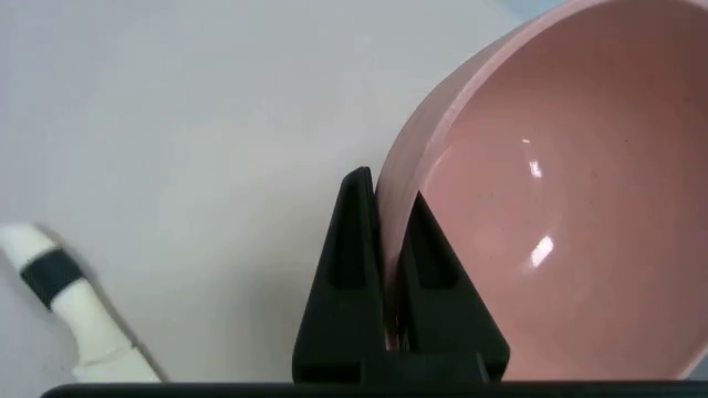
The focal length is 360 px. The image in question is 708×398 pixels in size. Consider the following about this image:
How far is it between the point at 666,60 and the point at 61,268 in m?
0.307

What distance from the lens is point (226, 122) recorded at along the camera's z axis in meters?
0.328

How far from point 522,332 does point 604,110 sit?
93mm

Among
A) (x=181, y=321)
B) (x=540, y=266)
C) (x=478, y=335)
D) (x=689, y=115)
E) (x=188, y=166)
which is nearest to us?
(x=478, y=335)

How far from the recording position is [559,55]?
0.115 meters

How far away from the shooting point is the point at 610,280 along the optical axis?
0.499ft

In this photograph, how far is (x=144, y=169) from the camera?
283 millimetres

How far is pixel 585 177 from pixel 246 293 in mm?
214

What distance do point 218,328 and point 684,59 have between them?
0.261 meters

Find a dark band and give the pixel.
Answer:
[51, 275]

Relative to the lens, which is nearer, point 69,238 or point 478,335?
point 478,335

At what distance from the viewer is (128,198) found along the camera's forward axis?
0.268 m

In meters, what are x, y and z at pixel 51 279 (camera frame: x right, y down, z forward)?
(-0.180, 0.045, 0.217)

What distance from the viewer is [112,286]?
23.4 cm

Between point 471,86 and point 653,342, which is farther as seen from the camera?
point 653,342

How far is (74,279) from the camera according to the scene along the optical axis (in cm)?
22.0

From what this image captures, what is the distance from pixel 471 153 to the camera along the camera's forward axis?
0.141m

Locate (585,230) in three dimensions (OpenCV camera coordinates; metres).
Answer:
(0.100, 0.011, 0.155)
